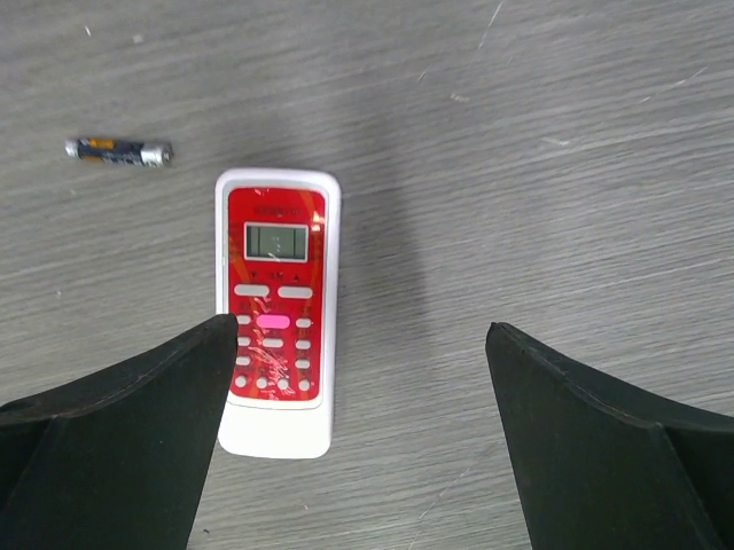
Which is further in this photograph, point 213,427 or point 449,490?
point 449,490

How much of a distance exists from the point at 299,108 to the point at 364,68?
0.033 metres

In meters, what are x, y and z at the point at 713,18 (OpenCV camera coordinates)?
(0.150, -0.111, 0.194)

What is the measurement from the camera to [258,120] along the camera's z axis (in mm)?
200

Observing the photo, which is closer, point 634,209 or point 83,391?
point 83,391

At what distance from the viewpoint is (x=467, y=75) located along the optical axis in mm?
197

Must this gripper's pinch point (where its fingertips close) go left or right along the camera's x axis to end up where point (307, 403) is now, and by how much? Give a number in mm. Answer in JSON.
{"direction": "left", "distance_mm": 25}

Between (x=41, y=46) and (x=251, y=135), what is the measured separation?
9.9 cm

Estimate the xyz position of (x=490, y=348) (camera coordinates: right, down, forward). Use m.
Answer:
(0.040, 0.024, 0.146)

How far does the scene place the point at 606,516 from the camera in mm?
76

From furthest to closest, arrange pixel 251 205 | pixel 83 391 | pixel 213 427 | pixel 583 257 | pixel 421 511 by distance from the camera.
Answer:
pixel 421 511
pixel 583 257
pixel 251 205
pixel 213 427
pixel 83 391

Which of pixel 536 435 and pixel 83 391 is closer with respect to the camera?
pixel 83 391

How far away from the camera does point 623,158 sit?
0.203 meters

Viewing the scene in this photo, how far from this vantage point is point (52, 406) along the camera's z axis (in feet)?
0.239

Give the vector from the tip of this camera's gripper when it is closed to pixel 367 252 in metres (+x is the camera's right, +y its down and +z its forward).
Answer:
(0.002, -0.028, 0.060)

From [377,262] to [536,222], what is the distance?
2.98 inches

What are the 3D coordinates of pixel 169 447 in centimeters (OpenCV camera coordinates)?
(-4.5, 3.9, 10.0)

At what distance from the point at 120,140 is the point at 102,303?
0.077 meters

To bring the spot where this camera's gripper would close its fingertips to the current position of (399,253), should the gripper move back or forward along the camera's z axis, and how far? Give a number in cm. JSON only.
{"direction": "forward", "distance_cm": 6.1}

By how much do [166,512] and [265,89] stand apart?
167 mm

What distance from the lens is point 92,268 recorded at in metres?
0.211

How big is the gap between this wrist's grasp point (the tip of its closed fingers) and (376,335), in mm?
68

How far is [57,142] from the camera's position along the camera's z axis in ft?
0.662

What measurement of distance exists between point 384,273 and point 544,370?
11.7 cm

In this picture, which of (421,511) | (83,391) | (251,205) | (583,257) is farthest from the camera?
(421,511)

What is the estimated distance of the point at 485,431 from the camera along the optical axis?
224 millimetres

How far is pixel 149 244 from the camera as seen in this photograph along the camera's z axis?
20.9cm
